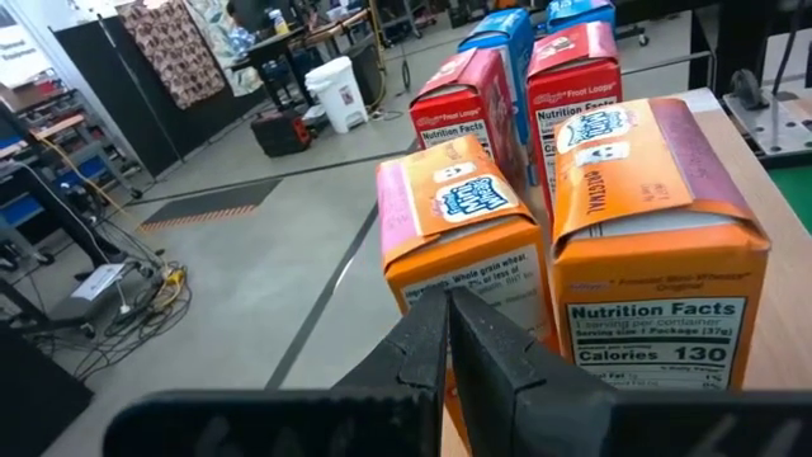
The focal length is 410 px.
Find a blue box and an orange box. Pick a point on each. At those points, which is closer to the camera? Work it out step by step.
Blue box: pixel (503, 32), depth ≈ 28.5 cm
Orange box: pixel (461, 230), depth ≈ 10.7 cm
Depths: 10.7 < 28.5
Answer: orange box
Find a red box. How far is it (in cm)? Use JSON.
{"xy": [461, 107], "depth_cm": 21.0}
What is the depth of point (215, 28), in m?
5.115
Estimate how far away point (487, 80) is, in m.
0.223
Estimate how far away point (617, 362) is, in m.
0.109
